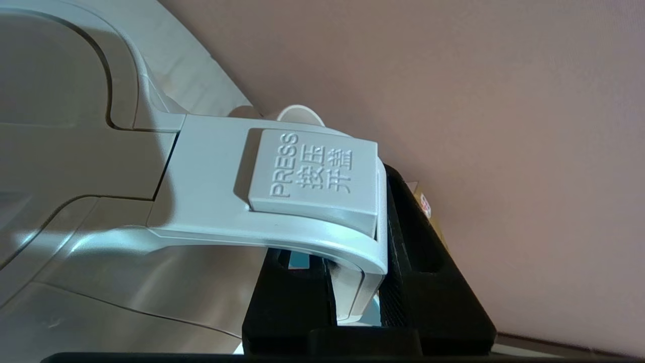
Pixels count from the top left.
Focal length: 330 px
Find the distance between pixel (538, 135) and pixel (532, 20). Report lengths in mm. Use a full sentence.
Pixel (532, 20) lies at a distance from pixel (538, 135) of about 110mm.
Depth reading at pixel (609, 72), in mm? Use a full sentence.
Pixel (609, 72) is at a depth of 235mm.
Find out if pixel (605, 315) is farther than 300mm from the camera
Yes
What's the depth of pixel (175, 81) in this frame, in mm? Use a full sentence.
The range from the camera to pixel (175, 81) is 316mm.
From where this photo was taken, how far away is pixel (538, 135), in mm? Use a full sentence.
As far as I can tell, pixel (538, 135) is 294mm from the camera.
